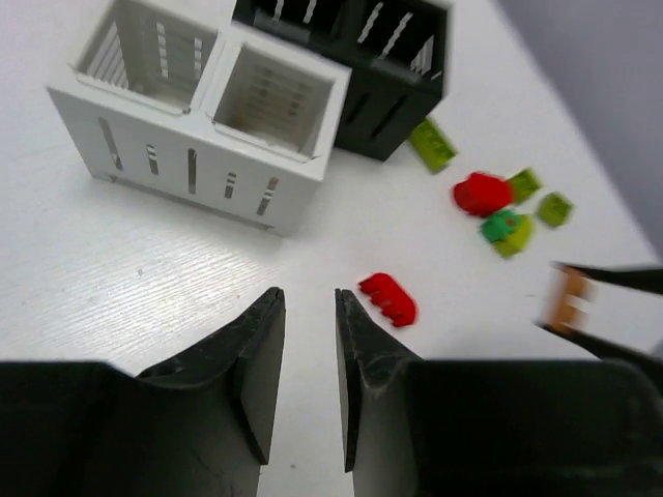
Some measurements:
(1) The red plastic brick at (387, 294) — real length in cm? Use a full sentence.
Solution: The estimate for the length of the red plastic brick at (387, 294) is 6.0 centimeters.
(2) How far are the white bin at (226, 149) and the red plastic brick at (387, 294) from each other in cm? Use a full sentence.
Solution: The 3D distance between the white bin at (226, 149) and the red plastic brick at (387, 294) comes to 20.5 centimeters.
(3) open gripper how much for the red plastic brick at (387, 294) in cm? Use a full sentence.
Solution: The red plastic brick at (387, 294) has a width of 2.9 centimeters.
